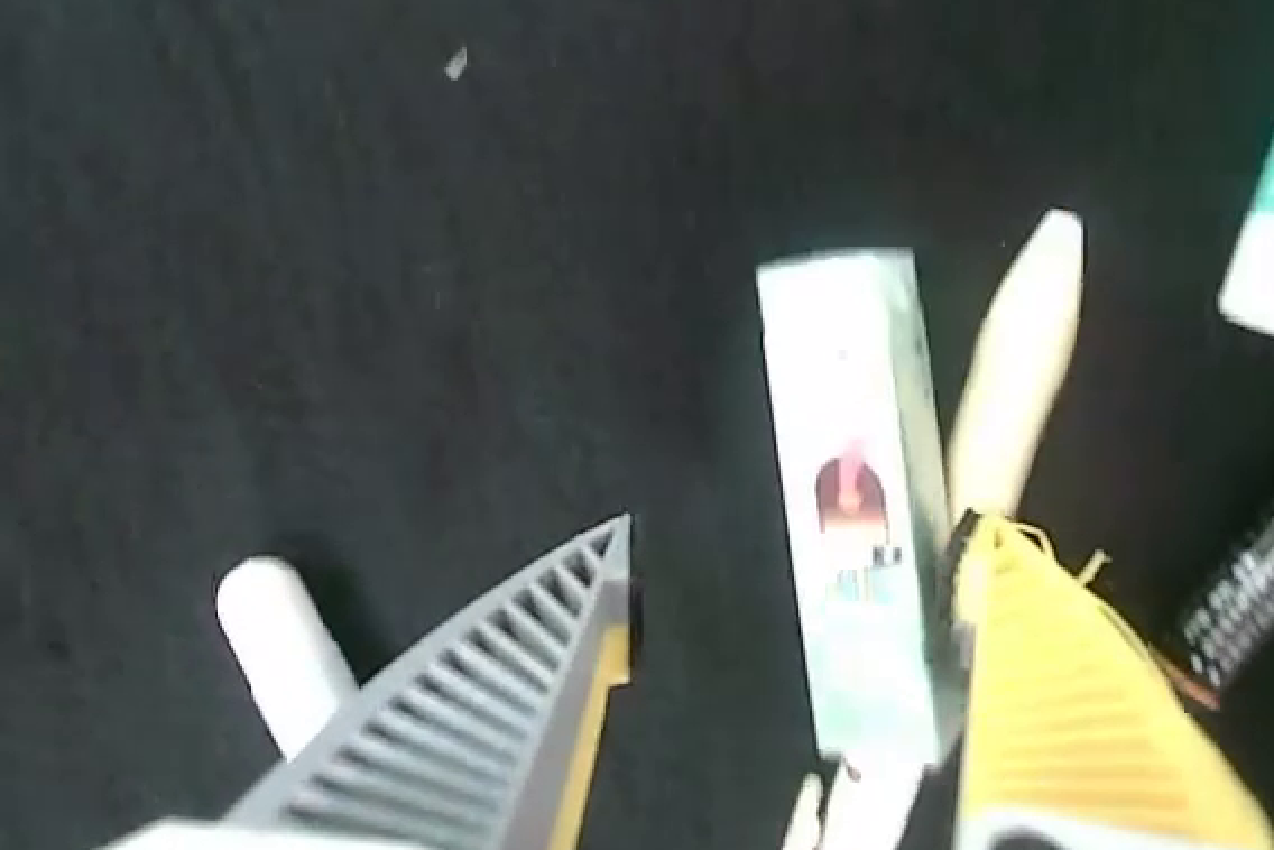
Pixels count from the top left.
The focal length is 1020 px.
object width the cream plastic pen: 1.2 cm
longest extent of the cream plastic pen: 4.2 cm
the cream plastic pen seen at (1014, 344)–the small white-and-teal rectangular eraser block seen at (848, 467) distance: 2.8 cm
